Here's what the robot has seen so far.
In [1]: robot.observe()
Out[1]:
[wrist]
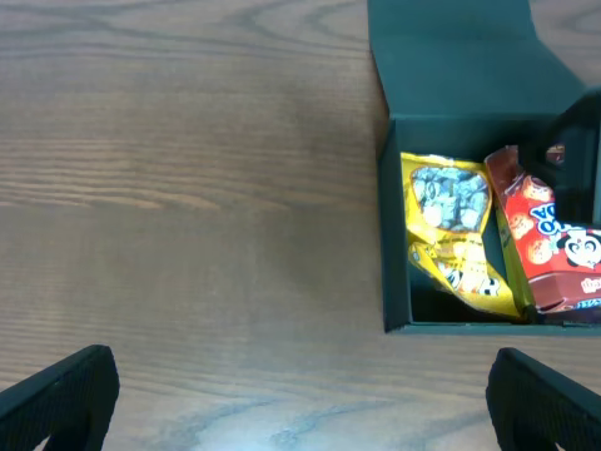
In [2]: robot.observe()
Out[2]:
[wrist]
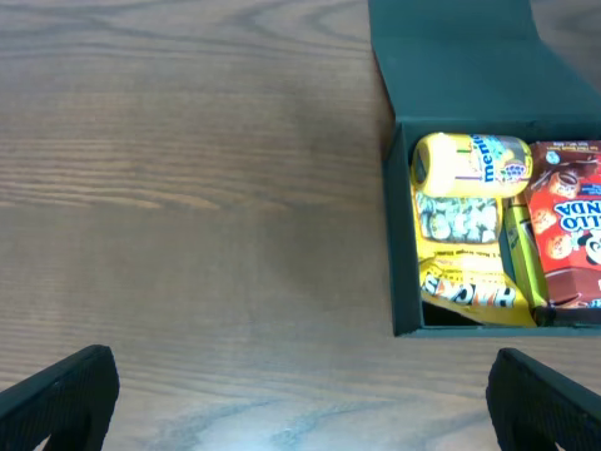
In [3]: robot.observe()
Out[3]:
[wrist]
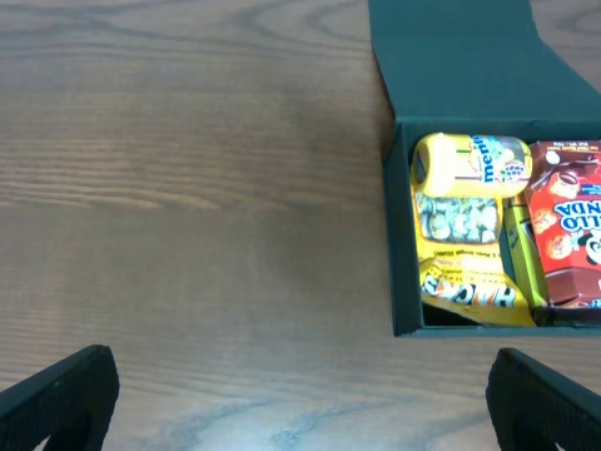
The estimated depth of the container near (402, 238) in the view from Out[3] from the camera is 35.5 cm.
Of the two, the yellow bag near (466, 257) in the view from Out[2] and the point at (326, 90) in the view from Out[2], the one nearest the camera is the yellow bag near (466, 257) in the view from Out[2].
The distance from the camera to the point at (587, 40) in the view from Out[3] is 48.2 cm.
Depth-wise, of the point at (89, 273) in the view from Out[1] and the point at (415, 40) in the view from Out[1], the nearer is the point at (89, 273) in the view from Out[1].
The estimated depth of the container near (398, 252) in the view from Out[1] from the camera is 33.8 cm.
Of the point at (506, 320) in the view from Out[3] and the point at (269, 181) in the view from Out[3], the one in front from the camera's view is the point at (506, 320) in the view from Out[3].
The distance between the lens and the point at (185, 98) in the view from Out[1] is 46.4 cm.
